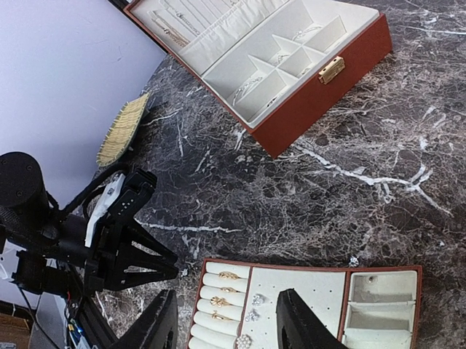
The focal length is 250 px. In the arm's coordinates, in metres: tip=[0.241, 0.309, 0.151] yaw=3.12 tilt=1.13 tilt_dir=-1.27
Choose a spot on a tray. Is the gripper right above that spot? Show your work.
Tray: at (292, 270)
Where the gripper would land: (316, 305)
Gap right in the picture ~ -0.014 m
Gap up in the picture ~ 0.033 m
Picture right, in the arm's axes = (cos(yaw), sin(yaw)) = (cos(3.12), sin(3.12)) = (-1.000, 0.022)
Picture up, in the arm's axes = (-sin(yaw), cos(yaw)) = (-0.022, -1.000)
Move = gap right * picture right + gap up * picture up = -0.014 * (-1.000, 0.022) + 0.033 * (-0.022, -1.000) = (0.013, -0.033) m
New position = tip + move = (0.241, 0.309) + (0.013, -0.033) = (0.254, 0.276) m
Length of the move = sqrt(0.013**2 + (-0.033)**2) = 0.035 m
Lined up (within 0.02 m)? 0.035 >= 0.02, so no
